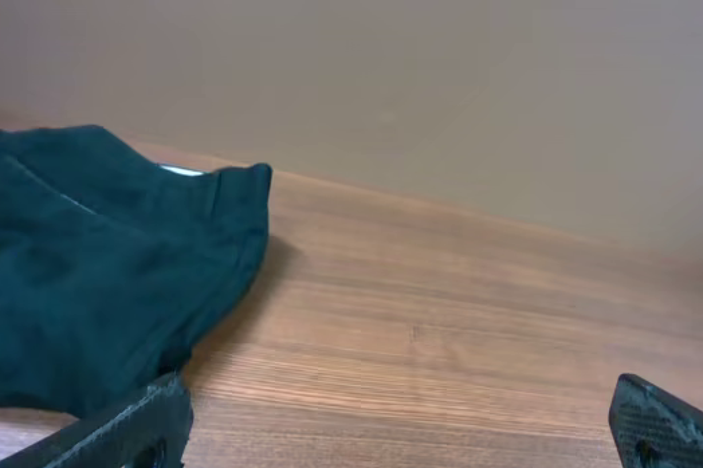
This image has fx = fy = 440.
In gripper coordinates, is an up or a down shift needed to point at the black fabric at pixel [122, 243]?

Down.

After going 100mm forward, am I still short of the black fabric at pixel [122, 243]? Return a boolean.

True

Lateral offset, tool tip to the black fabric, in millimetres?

Left: 212mm.

